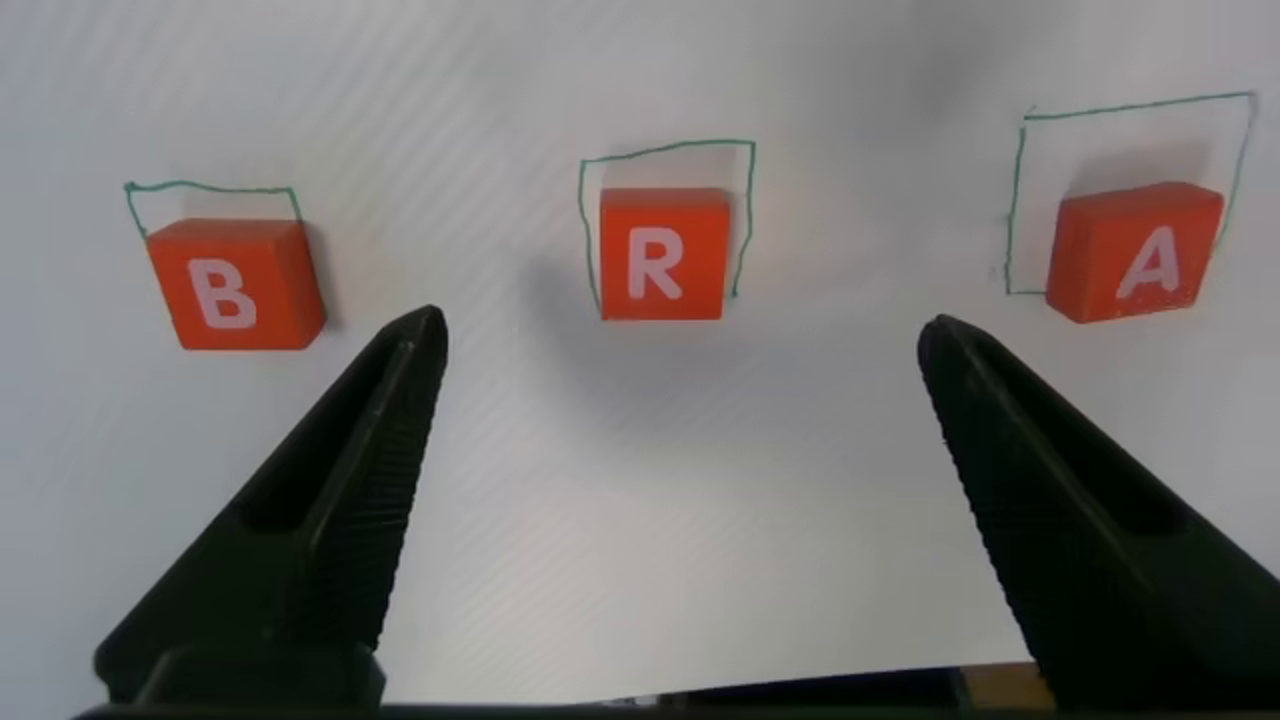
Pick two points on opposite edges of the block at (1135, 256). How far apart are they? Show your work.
Actual size: about 3.1 cm
Edge pixels: (1125, 191), (1144, 312)
Size in the image = sqrt((1144 - 1125)^2 + (312 - 191)^2) = 122 px
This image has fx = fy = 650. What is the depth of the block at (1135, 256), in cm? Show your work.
Distance from the camera = focal length * actual size / size in the image = 650 * 3.1 / 122 = 16.5 cm
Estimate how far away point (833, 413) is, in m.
0.191
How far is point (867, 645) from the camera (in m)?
0.241
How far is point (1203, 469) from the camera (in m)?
0.207
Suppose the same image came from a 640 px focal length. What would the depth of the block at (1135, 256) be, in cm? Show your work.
Distance from the camera = focal length * actual size / size in the image = 640 * 3.1 / 122 = 16.3 cm
